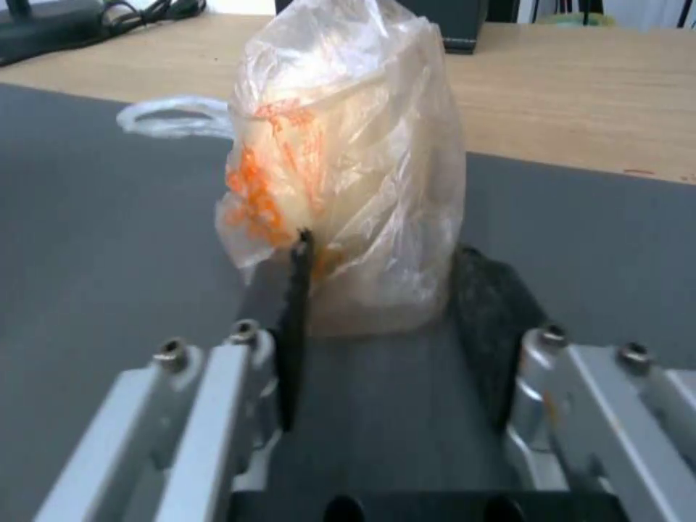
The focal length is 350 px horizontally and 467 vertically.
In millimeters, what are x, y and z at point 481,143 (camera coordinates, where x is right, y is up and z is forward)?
(76, 50, 203)

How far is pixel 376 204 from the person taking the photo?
0.110m

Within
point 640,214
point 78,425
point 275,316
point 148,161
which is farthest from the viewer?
point 148,161

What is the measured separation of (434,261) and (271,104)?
65 millimetres

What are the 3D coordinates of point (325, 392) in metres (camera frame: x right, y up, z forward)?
(-0.007, -0.030, 0.107)

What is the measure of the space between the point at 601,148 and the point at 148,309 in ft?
0.749

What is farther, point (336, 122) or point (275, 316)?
point (336, 122)

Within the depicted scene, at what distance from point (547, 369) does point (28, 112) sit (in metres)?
0.381

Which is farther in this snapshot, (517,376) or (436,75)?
(436,75)

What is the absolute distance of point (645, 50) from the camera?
0.976ft

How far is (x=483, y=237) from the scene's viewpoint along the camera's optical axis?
0.148 m

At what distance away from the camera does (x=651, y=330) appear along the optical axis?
11.2 cm

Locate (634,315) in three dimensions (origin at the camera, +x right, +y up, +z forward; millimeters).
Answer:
(94, -14, 116)

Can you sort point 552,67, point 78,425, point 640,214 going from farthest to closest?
point 552,67 > point 640,214 > point 78,425

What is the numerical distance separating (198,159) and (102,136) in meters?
0.089

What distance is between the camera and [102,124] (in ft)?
0.847

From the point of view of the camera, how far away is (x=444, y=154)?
0.397ft

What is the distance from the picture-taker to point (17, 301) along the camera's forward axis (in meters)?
0.143

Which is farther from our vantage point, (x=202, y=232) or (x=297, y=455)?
(x=202, y=232)

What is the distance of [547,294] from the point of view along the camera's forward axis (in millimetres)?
125

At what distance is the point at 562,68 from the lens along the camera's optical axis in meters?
0.278

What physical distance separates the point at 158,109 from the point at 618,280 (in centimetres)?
29.6
